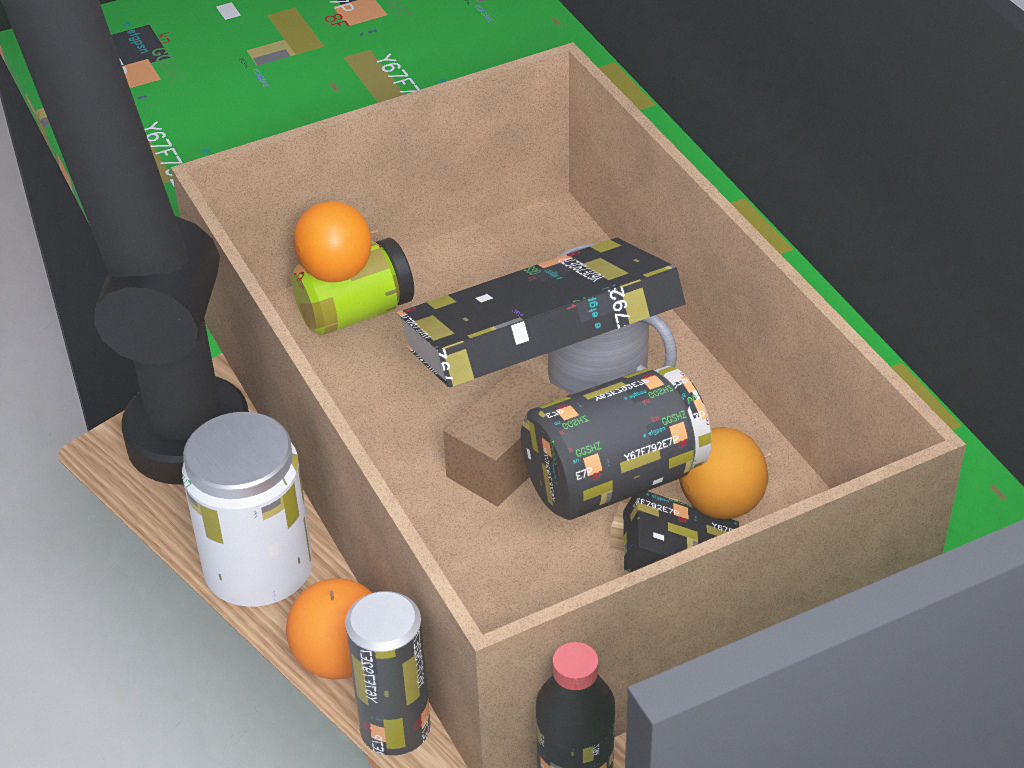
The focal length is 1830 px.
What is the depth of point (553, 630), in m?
1.239
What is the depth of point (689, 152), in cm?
188.2
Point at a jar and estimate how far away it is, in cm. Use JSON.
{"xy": [615, 440], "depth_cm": 134.3}
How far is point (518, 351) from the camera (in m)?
1.405
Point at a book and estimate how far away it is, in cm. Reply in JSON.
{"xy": [539, 310], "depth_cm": 141.3}
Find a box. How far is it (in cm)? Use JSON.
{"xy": [495, 436], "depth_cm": 150.7}
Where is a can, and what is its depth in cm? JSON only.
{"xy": [388, 672], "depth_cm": 128.1}
